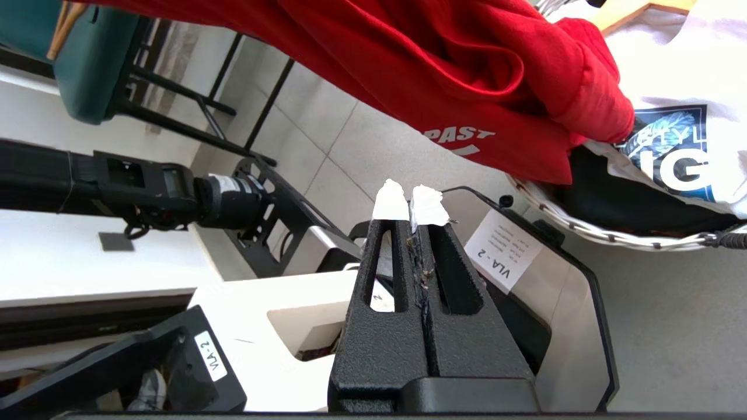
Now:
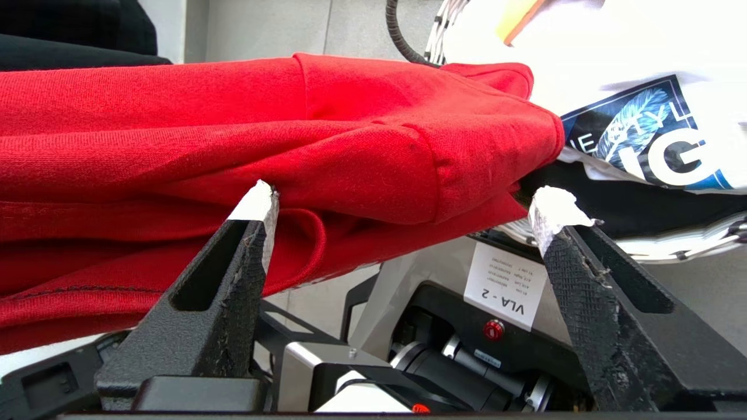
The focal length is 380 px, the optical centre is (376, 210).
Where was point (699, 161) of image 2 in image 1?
[698, 175]
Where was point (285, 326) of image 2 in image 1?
[311, 212]
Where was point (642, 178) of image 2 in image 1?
[650, 178]
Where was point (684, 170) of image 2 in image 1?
[685, 179]
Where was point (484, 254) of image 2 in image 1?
[493, 220]
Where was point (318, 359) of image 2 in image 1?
[334, 245]
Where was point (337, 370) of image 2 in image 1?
[346, 258]
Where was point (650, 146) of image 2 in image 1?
[666, 155]
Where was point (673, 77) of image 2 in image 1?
[704, 107]
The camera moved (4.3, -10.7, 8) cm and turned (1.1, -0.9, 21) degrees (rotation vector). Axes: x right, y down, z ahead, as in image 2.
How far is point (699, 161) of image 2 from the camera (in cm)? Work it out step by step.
Match in image 1: (698, 175)
Lens distortion: small
Corrected for the turn = (698, 175) rotated by (-1.1, 0.9, -21) degrees = (674, 67)
Shift in y = 67 − 161 = -94 px
Pixels from centre = 67 − 210 = -143 px
Depth = (focal length × move down − pixels from centre × move ahead) ÷ shift = (380 × (-10.7) − (-143) × 8) ÷ (-94) = (-4066 − (-1144)) ÷ (-94) = -2922 ÷ (-94) = 31.1 cm
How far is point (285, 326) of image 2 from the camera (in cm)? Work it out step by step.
Match in image 1: (311, 212)
Lens distortion: small
Corrected for the turn = (311, 212) rotated by (-1.1, 0.9, -21) degrees = (323, 241)
Shift in y = 241 − 326 = -85 px
Pixels from centre = 241 − 210 = 31 px
Depth = (focal length × move down − pixels from centre × move ahead) ÷ shift = (380 × (-10.7) − 31 × 8) ÷ (-85) = (-4066 − 248) ÷ (-85) = -4314 ÷ (-85) = 50.8 cm
